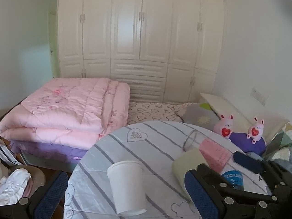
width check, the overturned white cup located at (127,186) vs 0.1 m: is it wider Nope
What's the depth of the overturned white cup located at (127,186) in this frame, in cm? 22
